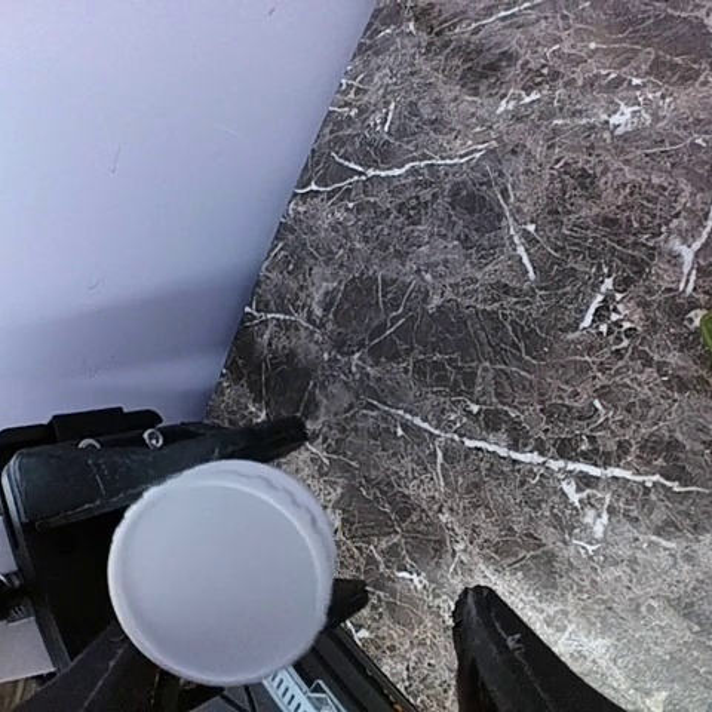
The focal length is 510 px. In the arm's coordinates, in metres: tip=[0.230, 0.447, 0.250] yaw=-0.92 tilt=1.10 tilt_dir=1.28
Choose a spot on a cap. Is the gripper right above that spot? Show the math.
Cap: at (221, 570)
Spot straight below the gripper: (634, 543)
Error right in the image: about 0.023 m, after correcting for the viewing angle (in raw pixels, the point is left of the landing spot)
Error up in the image: about 0.012 m, after correcting for the viewing angle (in raw pixels, the point is below the landing spot)
Image right, in the arm's axes = (cos(yaw), sin(yaw)) = (cos(-0.92), sin(-0.92)) = (0.606, -0.796)
Image up, in the arm's axes = (-sin(yaw), cos(yaw)) = (0.796, 0.606)
Move = error right * image right + error up * image up = 0.023 * (0.606, -0.796) + 0.012 * (0.796, 0.606) = (0.023, -0.011) m
Goal = tip + move = (0.230, 0.447) + (0.023, -0.011) = (0.253, 0.436) m
Distance to move = sqrt(0.023^2 + (-0.011)^2) = 0.025 m
Lined up (within 0.02 m)? 0.025 >= 0.02, so no
